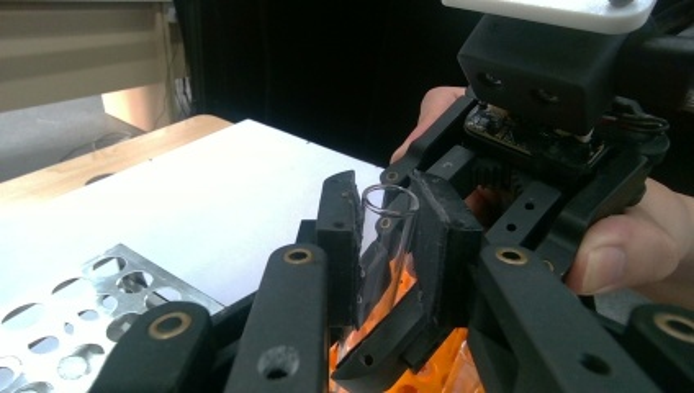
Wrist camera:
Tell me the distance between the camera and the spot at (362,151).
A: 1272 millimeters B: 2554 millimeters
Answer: A: 1272 millimeters
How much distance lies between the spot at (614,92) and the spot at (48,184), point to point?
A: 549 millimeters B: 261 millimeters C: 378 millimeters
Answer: A: 549 millimeters
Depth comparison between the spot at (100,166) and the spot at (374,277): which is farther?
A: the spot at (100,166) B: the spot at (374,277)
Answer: A: the spot at (100,166)
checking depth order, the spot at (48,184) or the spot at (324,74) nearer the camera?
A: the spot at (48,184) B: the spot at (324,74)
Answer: A: the spot at (48,184)
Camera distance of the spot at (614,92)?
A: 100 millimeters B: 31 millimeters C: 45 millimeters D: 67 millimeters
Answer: A: 100 millimeters
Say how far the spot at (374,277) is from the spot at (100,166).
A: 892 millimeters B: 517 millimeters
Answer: B: 517 millimeters
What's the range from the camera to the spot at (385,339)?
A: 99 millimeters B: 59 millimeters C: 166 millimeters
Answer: A: 99 millimeters
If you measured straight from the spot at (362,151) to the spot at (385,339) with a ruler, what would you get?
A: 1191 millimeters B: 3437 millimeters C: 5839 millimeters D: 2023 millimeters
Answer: A: 1191 millimeters
